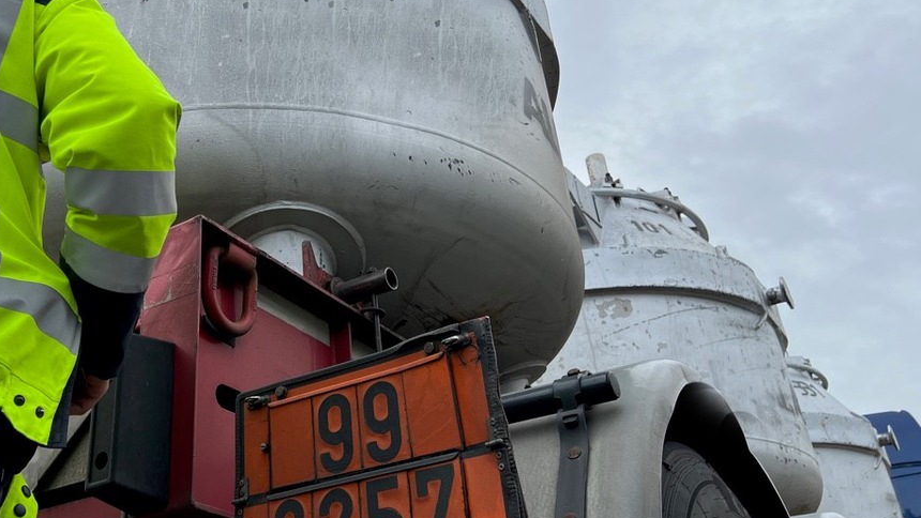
Prompt: distance from camera to the spot at pixel (297, 424) (centimetres)? Roughly is fine.
Response: 246 centimetres or so.

Prompt: How far apart, point to point, are the orange hazard placard seen at (379, 484) and the red lifting hook seen at (233, 279) (centimetres)? Roughly is fine.
Response: Around 75 centimetres.

Prompt: i need the depth for the orange hazard placard seen at (379, 484)
Measure in centimetres. Roughly is fine.
Response: 231 centimetres, roughly.

Prompt: Estimate the real-world distance between the spot at pixel (297, 424) and the spot at pixel (45, 41). Measure in centimetres. Roughly is fine.
Response: approx 69 centimetres

